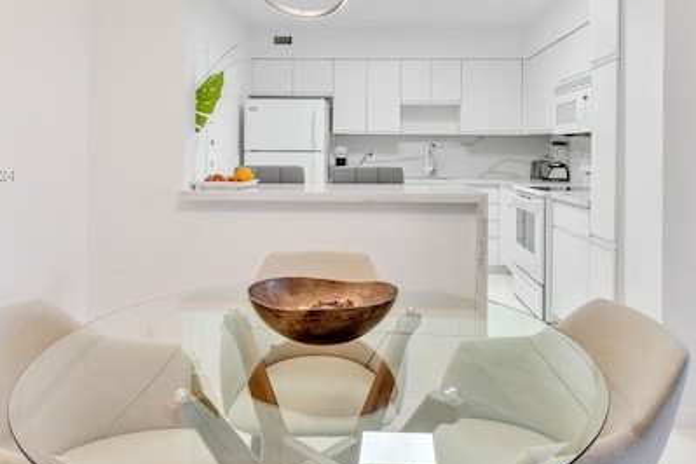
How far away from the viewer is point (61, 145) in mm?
2405

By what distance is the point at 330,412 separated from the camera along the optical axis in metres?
1.33

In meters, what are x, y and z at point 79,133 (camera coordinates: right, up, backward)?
(-1.28, 0.48, -2.53)

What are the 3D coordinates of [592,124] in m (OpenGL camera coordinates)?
(1.47, 0.65, -3.17)

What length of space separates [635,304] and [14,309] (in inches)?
106

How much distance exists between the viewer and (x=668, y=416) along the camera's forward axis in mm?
1167

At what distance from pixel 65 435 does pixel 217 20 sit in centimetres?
365

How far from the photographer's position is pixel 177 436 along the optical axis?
127cm

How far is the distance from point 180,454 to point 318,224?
61.1 inches

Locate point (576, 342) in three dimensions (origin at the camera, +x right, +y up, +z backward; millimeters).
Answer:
(674, -319, -1623)

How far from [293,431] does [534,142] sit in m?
4.84

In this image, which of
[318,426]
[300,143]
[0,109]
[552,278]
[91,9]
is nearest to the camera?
[318,426]

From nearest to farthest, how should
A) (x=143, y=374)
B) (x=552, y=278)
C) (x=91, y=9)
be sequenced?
(x=143, y=374), (x=91, y=9), (x=552, y=278)

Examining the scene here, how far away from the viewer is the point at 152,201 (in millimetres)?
2646

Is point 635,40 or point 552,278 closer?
point 635,40

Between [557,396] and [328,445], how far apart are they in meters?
0.60

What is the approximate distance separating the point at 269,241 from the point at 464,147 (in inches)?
136

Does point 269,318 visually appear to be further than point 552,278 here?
No

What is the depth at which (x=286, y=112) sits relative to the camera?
4.84 meters

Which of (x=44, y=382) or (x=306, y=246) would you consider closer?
(x=44, y=382)

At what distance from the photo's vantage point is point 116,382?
1.50 metres

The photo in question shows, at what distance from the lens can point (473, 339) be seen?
1.76 metres

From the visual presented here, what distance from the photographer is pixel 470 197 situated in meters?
2.56
